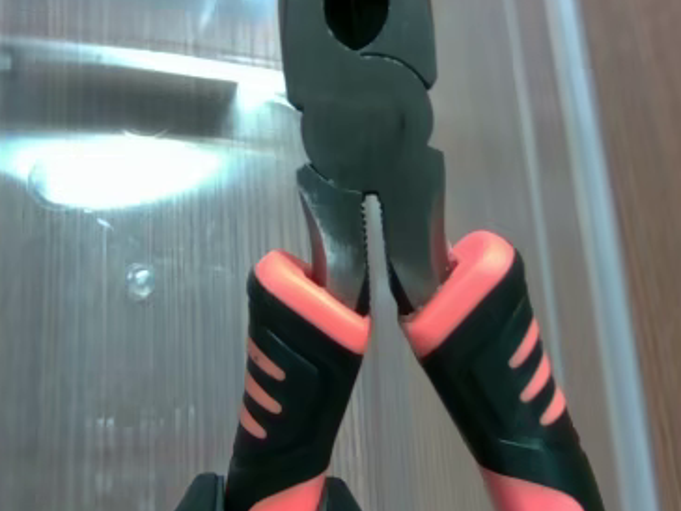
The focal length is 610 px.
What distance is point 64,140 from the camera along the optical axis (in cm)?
19.8

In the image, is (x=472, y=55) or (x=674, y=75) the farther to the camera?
(x=674, y=75)

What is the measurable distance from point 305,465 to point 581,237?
0.736 ft

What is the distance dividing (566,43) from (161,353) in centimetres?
23.5

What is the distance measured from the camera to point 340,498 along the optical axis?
8.2cm

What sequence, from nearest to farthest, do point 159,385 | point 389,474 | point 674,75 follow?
point 159,385 < point 389,474 < point 674,75

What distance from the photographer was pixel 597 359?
25.9 cm

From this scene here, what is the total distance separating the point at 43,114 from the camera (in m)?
0.20

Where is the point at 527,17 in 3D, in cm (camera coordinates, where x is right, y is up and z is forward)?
(8.5, 10.9, 29.5)

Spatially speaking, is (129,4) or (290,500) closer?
(290,500)

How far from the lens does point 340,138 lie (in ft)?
0.28

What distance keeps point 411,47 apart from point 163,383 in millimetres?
142

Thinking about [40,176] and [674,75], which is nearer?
[40,176]

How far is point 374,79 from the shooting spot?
85 mm

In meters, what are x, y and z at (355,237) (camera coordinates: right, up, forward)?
(0.002, 0.002, 0.082)

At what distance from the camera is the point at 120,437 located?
181mm

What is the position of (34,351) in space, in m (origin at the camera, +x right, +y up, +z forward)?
(-0.095, -0.030, 0.177)

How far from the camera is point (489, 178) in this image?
10.33 inches

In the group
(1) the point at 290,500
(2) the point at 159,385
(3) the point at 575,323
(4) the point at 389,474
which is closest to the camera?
(1) the point at 290,500

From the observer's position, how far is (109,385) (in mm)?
183

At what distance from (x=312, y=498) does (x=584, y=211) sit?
0.23 metres

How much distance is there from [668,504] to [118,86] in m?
0.27

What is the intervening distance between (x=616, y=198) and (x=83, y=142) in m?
0.23
